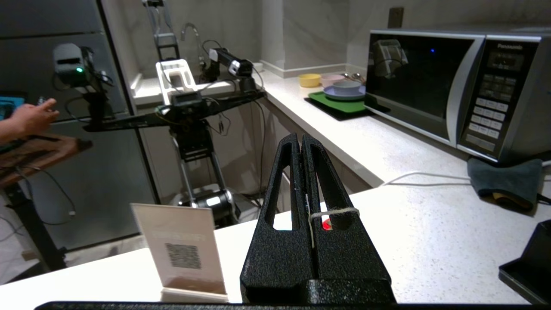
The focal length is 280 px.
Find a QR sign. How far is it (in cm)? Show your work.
Location: (182, 253)
Edge pixels: (168, 254), (199, 257)
Apparent size = sqrt((199 - 168)**2 + (257 - 254)**2) = 31 px
Real size ~ 4.3 cm
Depth = focal length * real size / apparent size = 280 * 4.3 / 31 = 38.8 cm
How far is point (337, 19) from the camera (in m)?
1.537
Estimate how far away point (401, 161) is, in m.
0.698
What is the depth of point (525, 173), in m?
0.549
